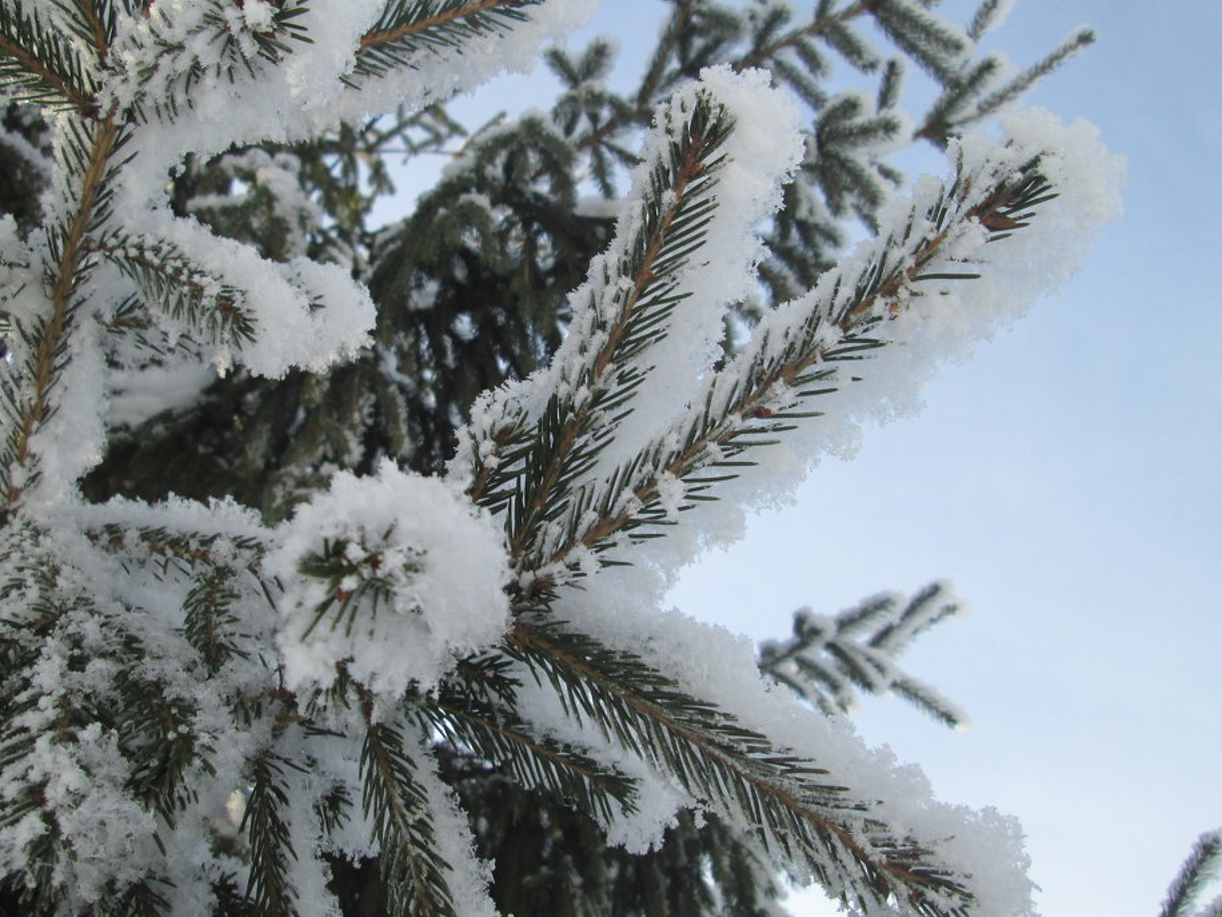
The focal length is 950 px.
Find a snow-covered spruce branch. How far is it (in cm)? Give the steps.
Location: (861, 327)
Endpoints: (544, 566), (1095, 147)
Span in the image = √((1095 - 544)² + (566 - 147)²) = 692 px
Actual span ≈ 15.7 cm
Depth = focal length × actual span / span in the image = 950 × 15.7 / 692 = 21.6 cm
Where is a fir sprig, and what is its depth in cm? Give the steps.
Location: (797, 362)
Endpoints: (548, 566), (1031, 164)
Span in the image = √((1031 - 548)² + (566 - 164)²) = 628 px
Actual span ≈ 14.6 cm
Depth = focal length × actual span / span in the image = 950 × 14.6 / 628 = 22.1 cm
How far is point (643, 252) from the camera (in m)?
0.218
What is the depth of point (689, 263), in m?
0.220
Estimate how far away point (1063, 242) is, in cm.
20.7
